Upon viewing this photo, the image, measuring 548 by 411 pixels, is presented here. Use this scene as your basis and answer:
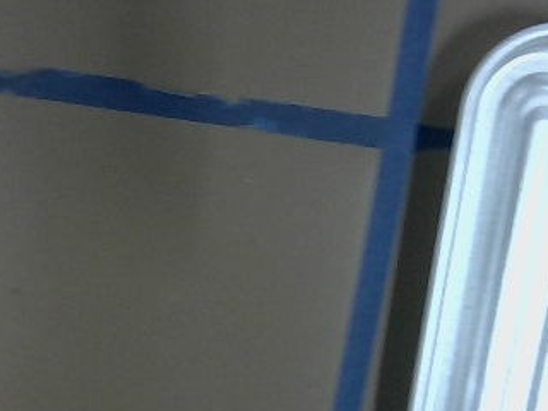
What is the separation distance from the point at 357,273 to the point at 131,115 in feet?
0.290

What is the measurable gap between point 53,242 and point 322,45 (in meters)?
0.106

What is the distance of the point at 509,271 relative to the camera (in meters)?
0.259

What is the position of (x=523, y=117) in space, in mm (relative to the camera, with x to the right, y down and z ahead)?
(79, -28, 249)

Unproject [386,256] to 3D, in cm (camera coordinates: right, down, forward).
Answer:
(3.7, 1.7, 26.0)

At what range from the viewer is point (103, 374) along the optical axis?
268 millimetres

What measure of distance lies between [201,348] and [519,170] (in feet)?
0.391

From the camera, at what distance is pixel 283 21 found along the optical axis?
24.5cm

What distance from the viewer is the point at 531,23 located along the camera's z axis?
24.6cm

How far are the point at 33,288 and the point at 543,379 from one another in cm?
17.3

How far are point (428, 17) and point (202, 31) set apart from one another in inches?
2.74

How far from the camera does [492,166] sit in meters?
0.252

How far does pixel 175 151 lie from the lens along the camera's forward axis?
0.830 feet

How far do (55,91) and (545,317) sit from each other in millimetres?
174

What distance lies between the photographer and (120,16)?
0.245m

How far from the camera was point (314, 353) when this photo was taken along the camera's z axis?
267 millimetres

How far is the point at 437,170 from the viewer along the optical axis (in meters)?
0.255

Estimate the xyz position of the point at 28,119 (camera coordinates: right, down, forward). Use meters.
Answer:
(-0.076, -0.027, 0.251)
